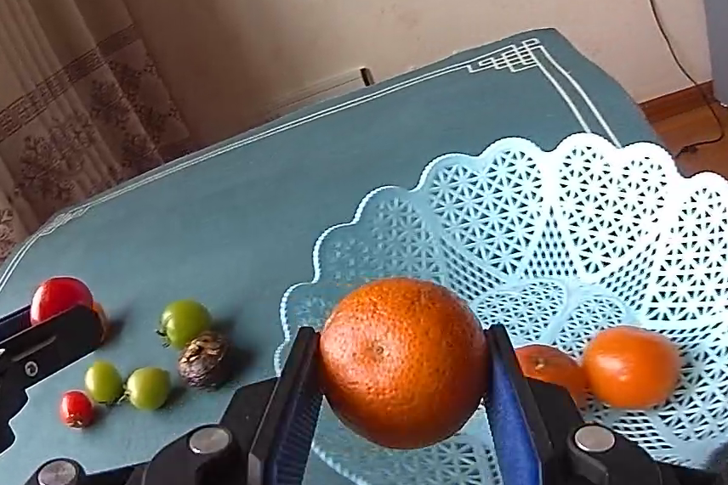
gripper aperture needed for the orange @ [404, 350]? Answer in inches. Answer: I'd estimate 1.3 in.
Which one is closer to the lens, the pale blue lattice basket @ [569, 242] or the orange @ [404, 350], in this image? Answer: The closer one is the orange.
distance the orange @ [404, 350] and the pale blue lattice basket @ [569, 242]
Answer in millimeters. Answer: Close to 198 mm.
